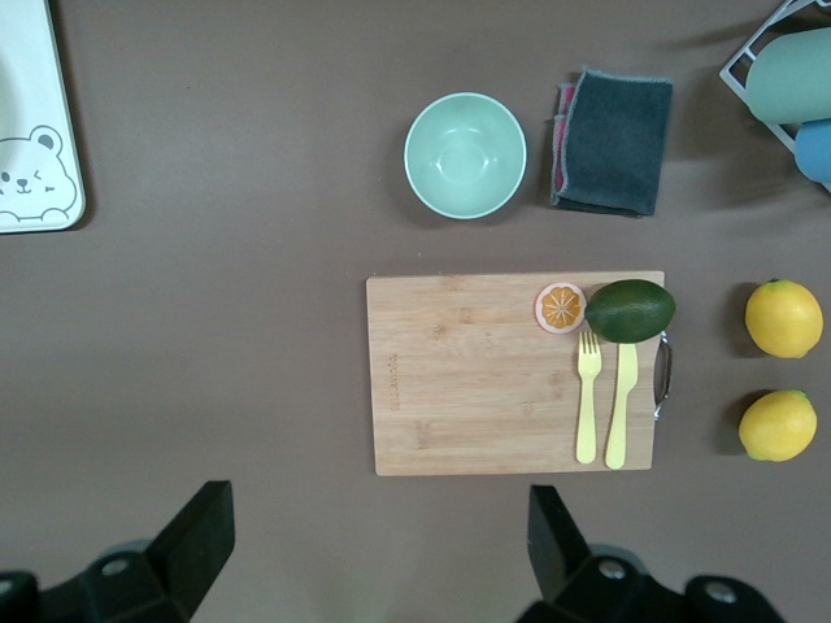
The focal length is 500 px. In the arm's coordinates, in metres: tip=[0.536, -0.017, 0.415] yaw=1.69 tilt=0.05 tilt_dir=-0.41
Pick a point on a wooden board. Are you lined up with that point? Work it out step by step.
Wooden board: pixel (481, 377)
Spot straight below the gripper: (415, 308)
Error right in the image ≈ 0.074 m
Error up in the image ≈ -0.079 m
Image right, in the arm's axes = (cos(yaw), sin(yaw)) = (cos(1.69), sin(1.69)) = (-0.119, 0.993)
Image up, in the arm's axes = (-sin(yaw), cos(yaw)) = (-0.993, -0.119)
Move = error right × image right + error up × image up = 0.074 × (-0.119, 0.993) + (-0.079) × (-0.993, -0.119) = (0.070, 0.083) m
Goal = tip + move = (0.536, -0.017) + (0.070, 0.083) = (0.606, 0.066) m
Distance to move = √(0.070² + 0.083²) = 0.109 m
Lined up (within 0.02 m)? 0.109 ≥ 0.02, so no
